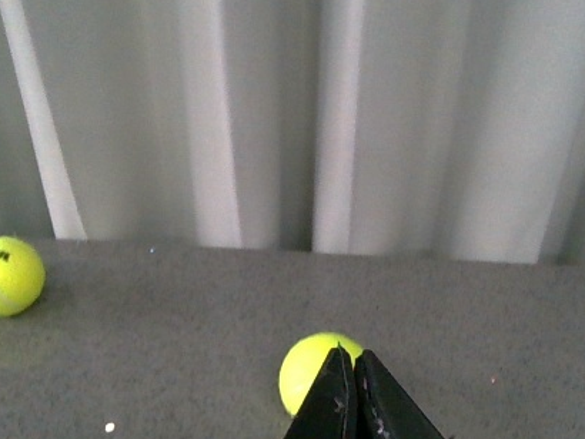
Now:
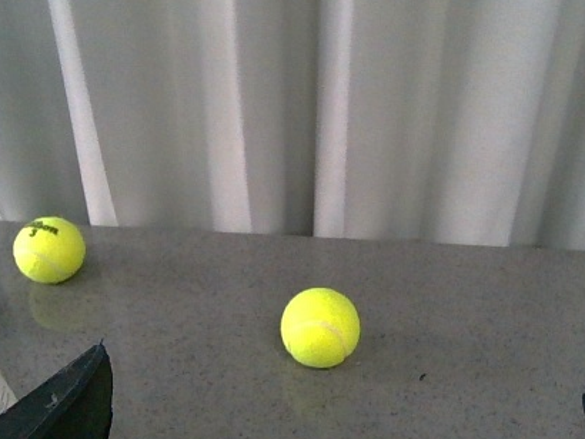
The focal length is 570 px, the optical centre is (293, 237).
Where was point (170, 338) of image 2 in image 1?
[145, 389]
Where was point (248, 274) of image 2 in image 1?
[239, 301]
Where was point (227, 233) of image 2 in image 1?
[213, 248]
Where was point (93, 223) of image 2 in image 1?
[58, 235]
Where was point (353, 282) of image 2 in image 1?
[361, 312]
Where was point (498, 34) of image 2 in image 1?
[539, 19]
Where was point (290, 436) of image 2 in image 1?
out of view
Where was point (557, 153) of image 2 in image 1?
out of view
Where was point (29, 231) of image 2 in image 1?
out of view
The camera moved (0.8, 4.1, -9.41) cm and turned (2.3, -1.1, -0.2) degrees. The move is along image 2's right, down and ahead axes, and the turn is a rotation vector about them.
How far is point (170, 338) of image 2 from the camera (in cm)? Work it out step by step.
In image 1: (145, 389)
Lens distortion: small
With the camera's turn undone = (145, 389) rotated by (-2.3, 1.1, 0.2) degrees = (154, 412)
Parallax in y = 412 - 338 = 74 px
Pixels from centre = 412 - 237 = 175 px
Depth = (focal length × move down - pixels from centre × move ahead) / parallax = (570 × 4.1 - 175 × (-9.41)) / 74 = (2337 - (-1646.75)) / 74 = 3983.75 / 74 = 53.8 cm
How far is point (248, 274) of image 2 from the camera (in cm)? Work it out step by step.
In image 1: (239, 301)
Lens distortion: small
With the camera's turn undone = (239, 301) rotated by (-2.3, 1.1, 0.2) degrees = (250, 324)
Parallax in y = 324 - 274 = 50 px
Pixels from centre = 324 - 237 = 87 px
Depth = (focal length × move down - pixels from centre × move ahead) / parallax = (570 × 4.1 - 87 × (-9.41)) / 50 = (2337 - (-818.67)) / 50 = 3155.67 / 50 = 63.1 cm
